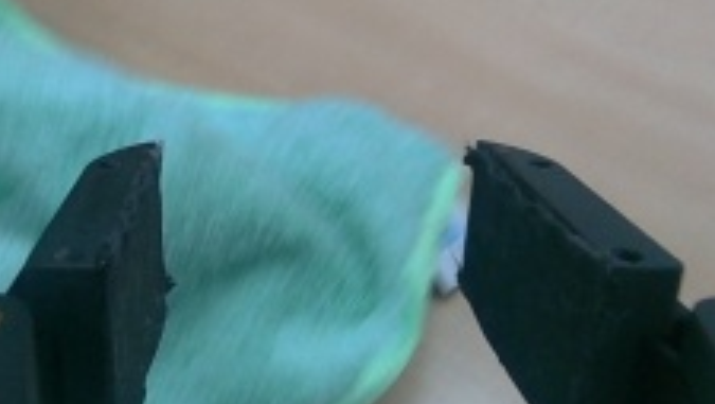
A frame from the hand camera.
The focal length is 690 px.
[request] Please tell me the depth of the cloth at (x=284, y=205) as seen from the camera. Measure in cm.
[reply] 19.5
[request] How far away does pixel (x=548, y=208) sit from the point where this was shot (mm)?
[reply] 85
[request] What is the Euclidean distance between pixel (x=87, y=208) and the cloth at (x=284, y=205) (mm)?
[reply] 116
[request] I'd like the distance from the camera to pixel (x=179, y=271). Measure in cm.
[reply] 18.7
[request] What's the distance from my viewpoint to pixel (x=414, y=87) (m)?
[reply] 0.263
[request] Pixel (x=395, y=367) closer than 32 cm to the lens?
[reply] yes
